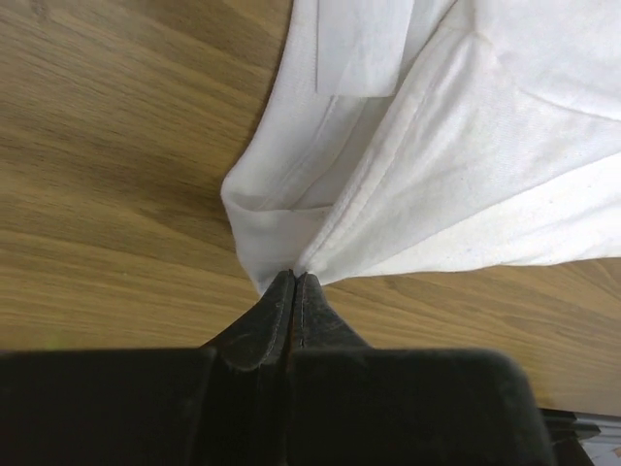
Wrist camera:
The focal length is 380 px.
Determine whether point column 245, row 276 is positioned farther from the camera than point column 269, row 26. Return a boolean. true
Determine whether point column 201, row 422 is positioned farther from the camera than point column 490, row 146. Return a boolean. false
How far off is point column 309, row 60 from whoever took this picture? ~0.114 metres
If I'm looking through this camera, how far away is point column 379, row 114? ~0.127 metres
Depth of point column 382, row 39 from the viewer? ~0.111 metres
how far is point column 245, row 276 from point column 382, row 39 in real life ~0.113 metres
